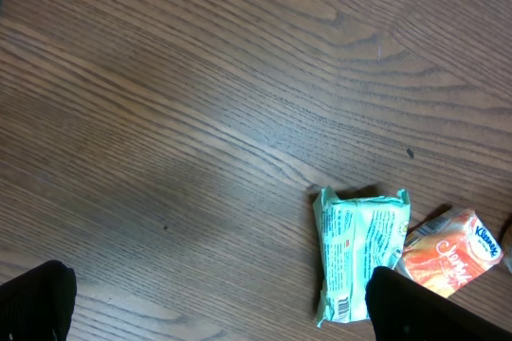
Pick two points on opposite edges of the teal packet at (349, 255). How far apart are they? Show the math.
Actual size ~ 6.6 cm
Opposite edges: (321, 256), (401, 254)
Size in the image = sqrt((401 - 321)**2 + (256 - 254)**2) = 80 px
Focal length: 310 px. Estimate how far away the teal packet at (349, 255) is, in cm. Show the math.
Distance = focal length * actual size / size in the image = 310 * 6.6 / 80 = 25.6 cm
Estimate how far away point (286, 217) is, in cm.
26.4
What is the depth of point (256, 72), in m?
0.247
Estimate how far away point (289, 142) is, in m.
0.256
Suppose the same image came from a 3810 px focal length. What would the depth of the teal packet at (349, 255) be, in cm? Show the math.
Distance = focal length * actual size / size in the image = 3810 * 6.6 / 80 = 314.3 cm
